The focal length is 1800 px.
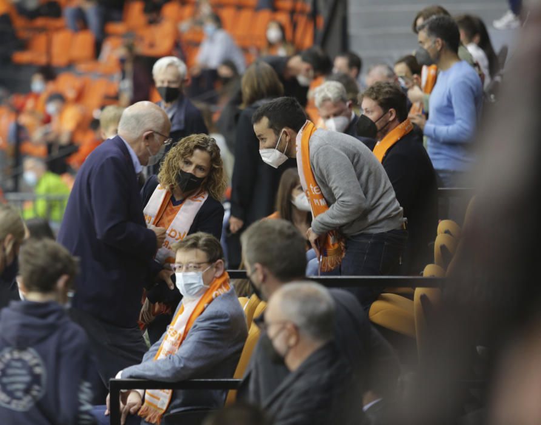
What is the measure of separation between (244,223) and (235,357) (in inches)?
194

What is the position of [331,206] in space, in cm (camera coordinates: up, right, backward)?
(3, 30, -887)

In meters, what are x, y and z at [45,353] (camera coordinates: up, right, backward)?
(-0.50, -0.80, -6.42)

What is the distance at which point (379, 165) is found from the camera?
29.9ft

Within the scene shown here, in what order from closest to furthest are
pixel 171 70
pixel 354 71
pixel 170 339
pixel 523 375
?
pixel 523 375
pixel 170 339
pixel 171 70
pixel 354 71

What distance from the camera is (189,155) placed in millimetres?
9539

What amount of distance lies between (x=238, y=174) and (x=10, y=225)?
470cm

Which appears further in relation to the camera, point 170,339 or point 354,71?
point 354,71

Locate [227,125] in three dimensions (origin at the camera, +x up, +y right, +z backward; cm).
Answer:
(76, -38, -1584)

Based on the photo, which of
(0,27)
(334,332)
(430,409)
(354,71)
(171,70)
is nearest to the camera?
(430,409)

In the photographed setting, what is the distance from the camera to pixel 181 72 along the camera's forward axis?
41.5 feet

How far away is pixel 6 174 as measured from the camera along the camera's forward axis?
29.4 m

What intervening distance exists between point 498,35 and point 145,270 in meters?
10.3

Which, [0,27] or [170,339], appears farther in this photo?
[0,27]

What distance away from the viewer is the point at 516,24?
17547mm

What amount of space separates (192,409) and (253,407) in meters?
3.29

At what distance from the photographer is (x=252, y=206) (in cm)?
1357

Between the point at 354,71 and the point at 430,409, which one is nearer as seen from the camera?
the point at 430,409

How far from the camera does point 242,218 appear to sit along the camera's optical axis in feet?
44.3

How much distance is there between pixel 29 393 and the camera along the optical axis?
6.46 meters

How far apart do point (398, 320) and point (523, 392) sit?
5.82m

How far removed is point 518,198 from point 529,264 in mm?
123

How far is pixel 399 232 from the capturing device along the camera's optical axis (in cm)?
930
